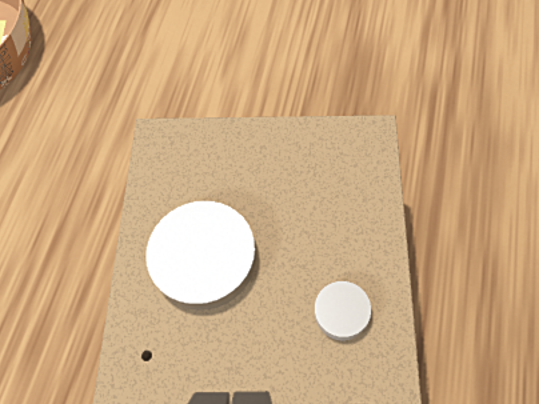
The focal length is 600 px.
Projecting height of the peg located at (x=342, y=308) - 0.6 centimeters
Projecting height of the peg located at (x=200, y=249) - 1.0 centimeters
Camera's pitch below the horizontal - 65 deg
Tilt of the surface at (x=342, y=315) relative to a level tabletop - 0 deg
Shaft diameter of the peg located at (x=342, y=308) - 2.1 centimeters
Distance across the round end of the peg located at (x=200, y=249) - 4.2 centimeters
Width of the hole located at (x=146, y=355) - 0.4 centimeters
